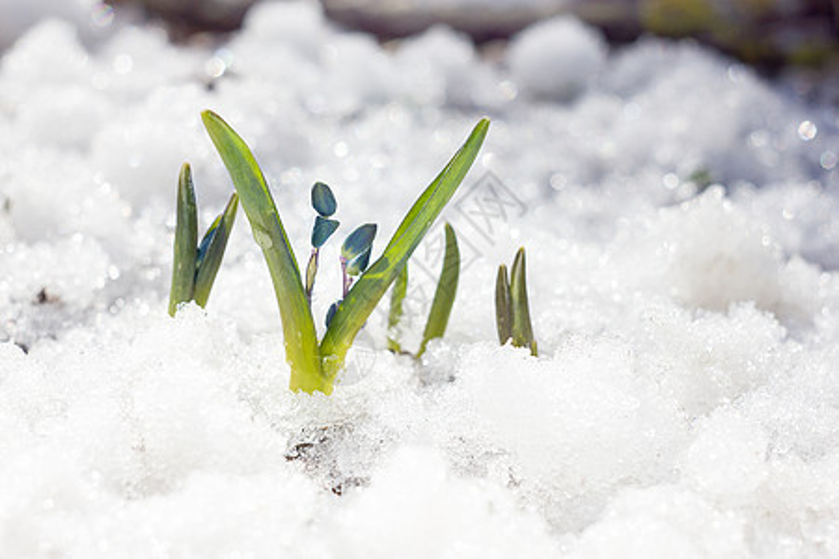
Let me know the depth of the green leaf located at x=273, y=256.
The camera sees the green leaf located at x=273, y=256 at a depth of 299 mm.
